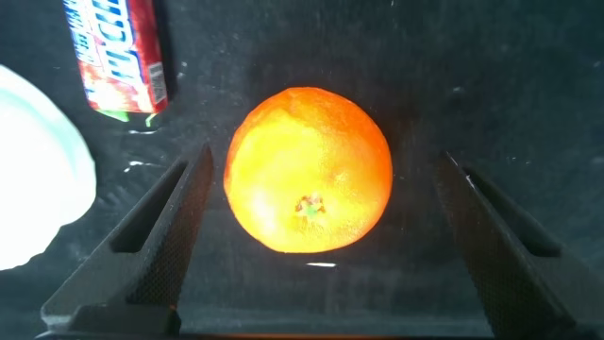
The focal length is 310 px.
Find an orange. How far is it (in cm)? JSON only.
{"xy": [309, 170], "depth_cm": 11.2}
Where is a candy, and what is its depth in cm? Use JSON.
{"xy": [115, 52], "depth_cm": 12.1}
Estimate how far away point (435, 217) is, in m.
0.186
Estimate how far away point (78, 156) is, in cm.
16.0
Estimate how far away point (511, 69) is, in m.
0.140
